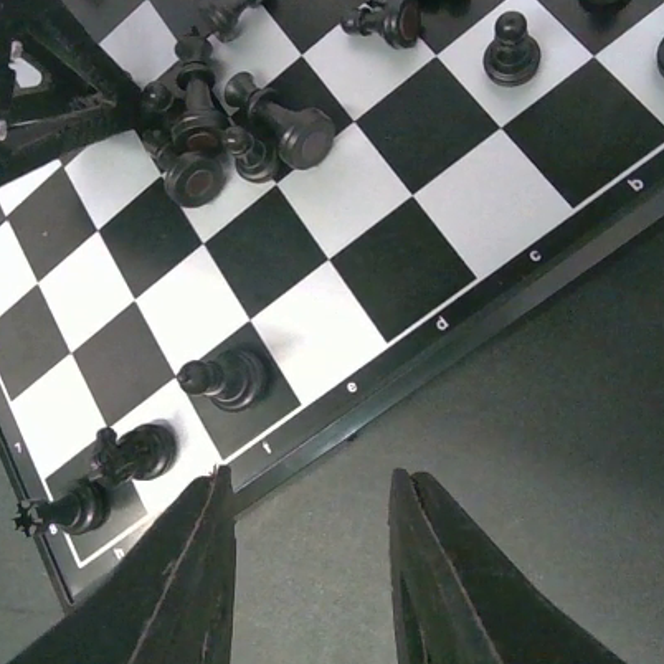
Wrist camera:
To pick up the black pawn at (514, 52), how wide is it across? (Unit: millimetres) Leave out the unit. 15
How far off is the board at (466, 195) from whoever took this picture? (Unit: millimetres) Leave out the unit. 186
What distance is the black pawn at (514, 52) from the camera at? (Unit: millimetres) Leave out the unit. 175
